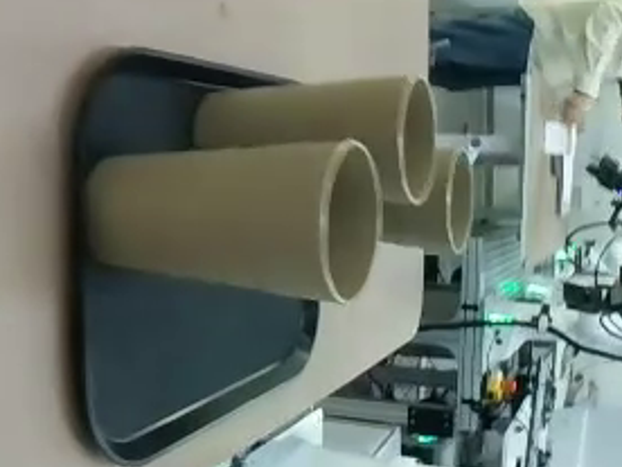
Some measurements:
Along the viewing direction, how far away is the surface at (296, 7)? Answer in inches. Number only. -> 28.5
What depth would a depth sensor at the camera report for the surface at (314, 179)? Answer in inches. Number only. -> 15.7
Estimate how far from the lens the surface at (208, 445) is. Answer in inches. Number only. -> 24.5
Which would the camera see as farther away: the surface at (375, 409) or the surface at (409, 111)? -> surface at (375, 409)
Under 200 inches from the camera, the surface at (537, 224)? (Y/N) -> Y
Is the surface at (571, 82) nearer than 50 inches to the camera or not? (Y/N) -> N
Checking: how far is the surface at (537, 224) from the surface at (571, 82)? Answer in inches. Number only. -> 17.9
